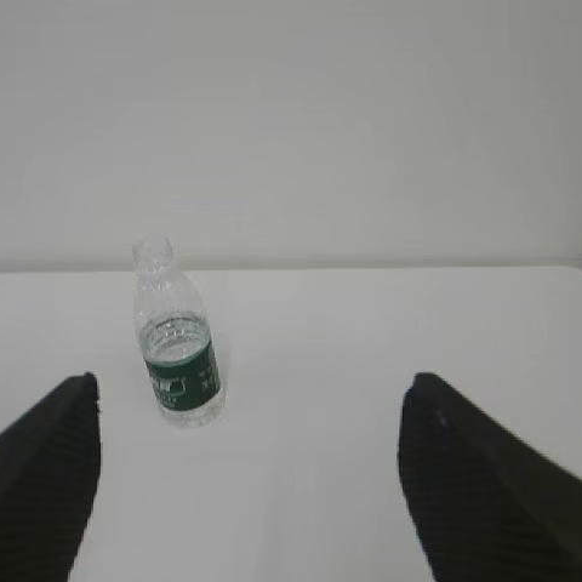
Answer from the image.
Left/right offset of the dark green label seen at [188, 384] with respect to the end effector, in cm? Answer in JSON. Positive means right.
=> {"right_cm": -4.2}
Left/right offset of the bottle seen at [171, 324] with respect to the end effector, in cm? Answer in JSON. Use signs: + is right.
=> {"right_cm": -5.3}
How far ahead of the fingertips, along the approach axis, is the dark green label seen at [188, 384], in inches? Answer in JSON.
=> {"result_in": 12.2}
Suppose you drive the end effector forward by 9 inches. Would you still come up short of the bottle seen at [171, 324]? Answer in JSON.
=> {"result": true}
